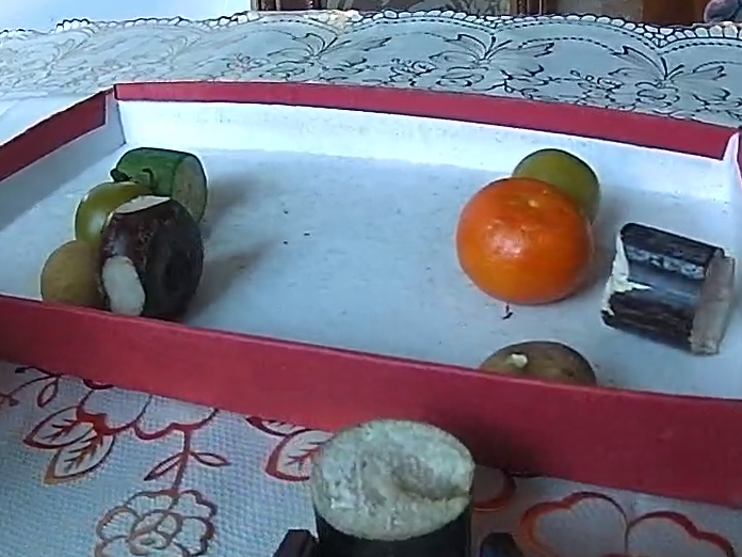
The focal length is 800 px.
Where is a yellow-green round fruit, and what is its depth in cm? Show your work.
Position in the image: (558, 168)
Endpoints: (528, 155), (599, 198)
Size in the image = sqrt((599 - 528)^2 + (198 - 155)^2) = 83 px
Actual size: about 3.0 cm
Distance = focal length * actual size / size in the image = 800 * 3.0 / 83 = 28.9 cm
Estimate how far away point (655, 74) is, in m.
0.479
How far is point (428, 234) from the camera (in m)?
0.298
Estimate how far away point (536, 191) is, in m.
0.247
